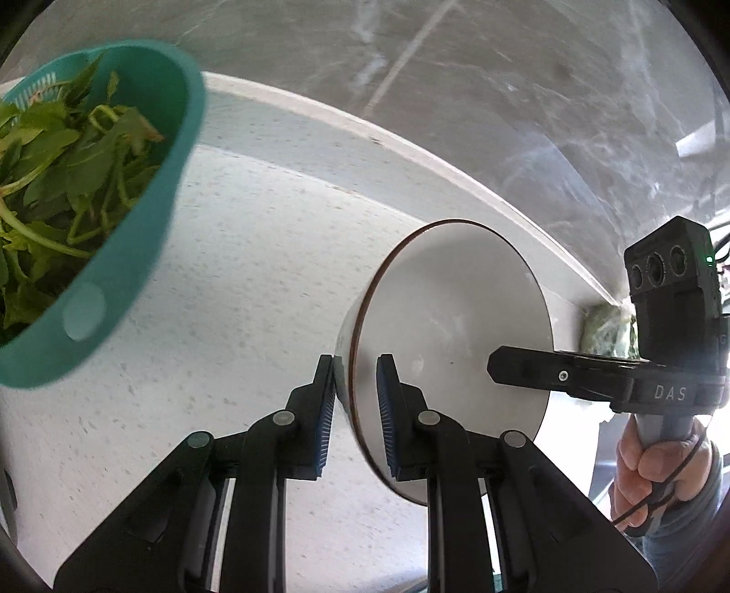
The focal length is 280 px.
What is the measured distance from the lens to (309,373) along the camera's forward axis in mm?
137

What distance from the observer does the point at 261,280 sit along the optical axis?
13.7 centimetres

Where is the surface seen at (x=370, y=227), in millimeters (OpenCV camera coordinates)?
(4, -48, 174)

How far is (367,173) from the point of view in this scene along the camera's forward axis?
14.6 cm

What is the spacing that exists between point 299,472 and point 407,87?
15.5 centimetres

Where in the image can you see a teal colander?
(137, 256)

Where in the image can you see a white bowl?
(456, 329)

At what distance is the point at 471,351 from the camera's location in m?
0.144

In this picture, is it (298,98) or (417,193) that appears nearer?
(298,98)

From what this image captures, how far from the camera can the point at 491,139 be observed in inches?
4.69

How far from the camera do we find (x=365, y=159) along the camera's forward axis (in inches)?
5.38

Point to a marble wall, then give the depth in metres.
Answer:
(502, 91), 0.090 metres

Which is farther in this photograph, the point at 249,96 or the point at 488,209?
the point at 488,209

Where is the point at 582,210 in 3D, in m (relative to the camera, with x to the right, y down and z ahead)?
(0.150, -0.063, 0.141)

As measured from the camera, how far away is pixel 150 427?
9.2cm

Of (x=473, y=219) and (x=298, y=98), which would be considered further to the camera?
(x=473, y=219)

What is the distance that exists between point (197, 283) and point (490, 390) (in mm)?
164

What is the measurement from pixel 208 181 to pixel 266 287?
0.073m

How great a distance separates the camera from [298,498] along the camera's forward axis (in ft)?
0.382

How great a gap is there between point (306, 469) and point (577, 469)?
39.1 centimetres
